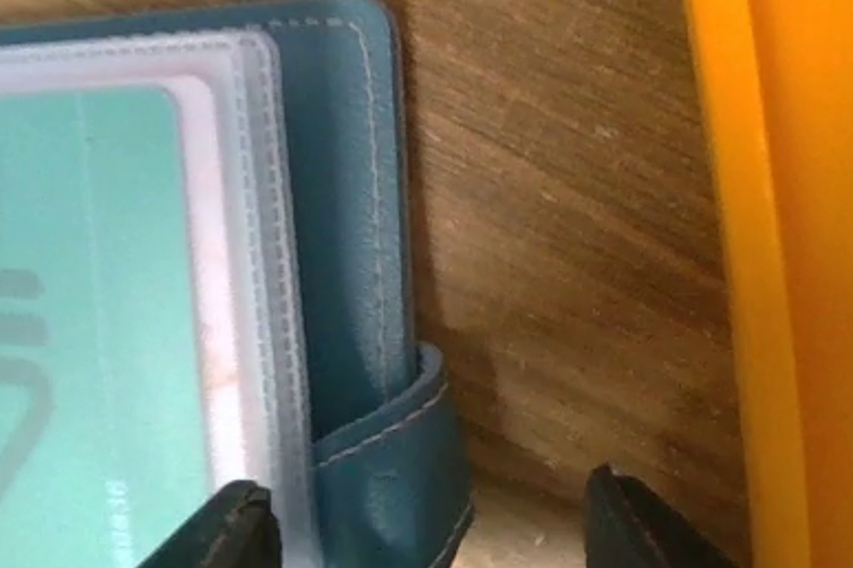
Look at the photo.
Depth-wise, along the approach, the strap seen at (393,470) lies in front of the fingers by 0.006 metres.
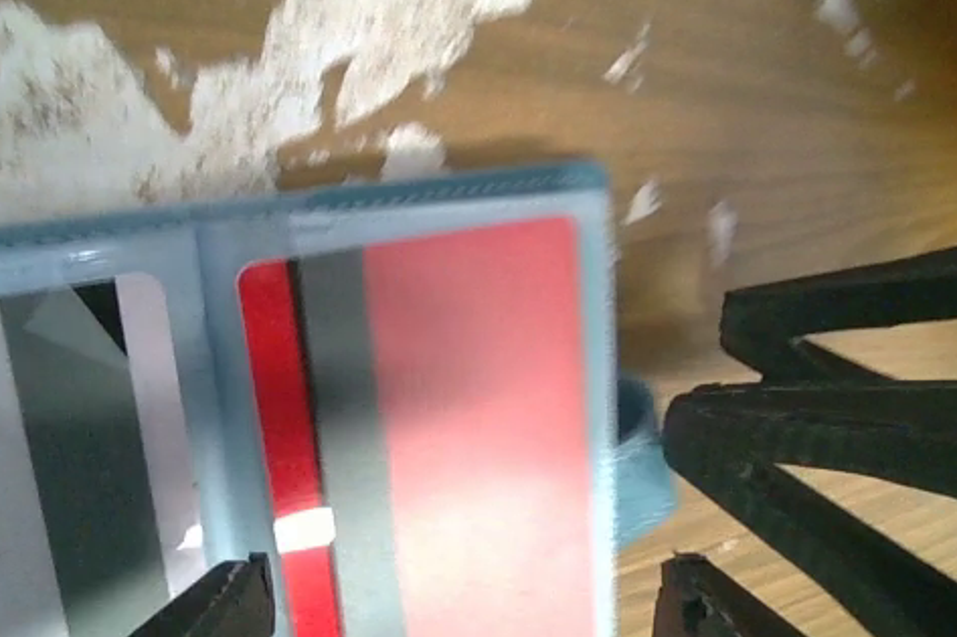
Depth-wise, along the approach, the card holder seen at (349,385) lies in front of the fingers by 0.028 metres.
